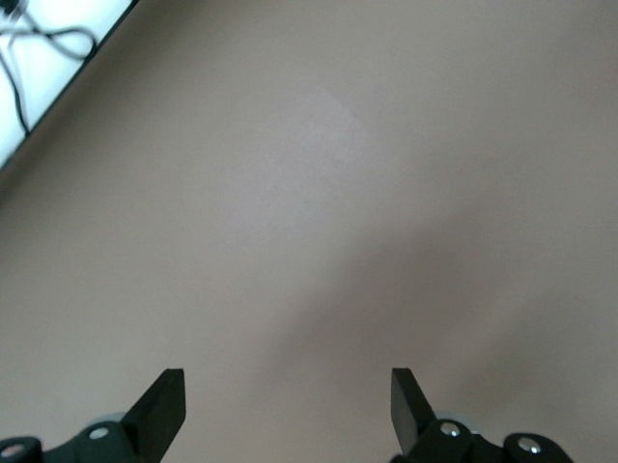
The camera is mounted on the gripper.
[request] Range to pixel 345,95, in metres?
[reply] 0.462 metres
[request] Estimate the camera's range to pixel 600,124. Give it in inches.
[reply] 17.5 inches
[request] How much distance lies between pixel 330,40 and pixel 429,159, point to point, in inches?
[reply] 7.5 inches
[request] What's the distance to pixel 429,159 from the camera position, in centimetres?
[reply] 46.2 centimetres
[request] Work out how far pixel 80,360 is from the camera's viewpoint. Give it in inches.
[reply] 20.3 inches
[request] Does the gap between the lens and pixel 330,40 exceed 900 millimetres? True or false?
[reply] False
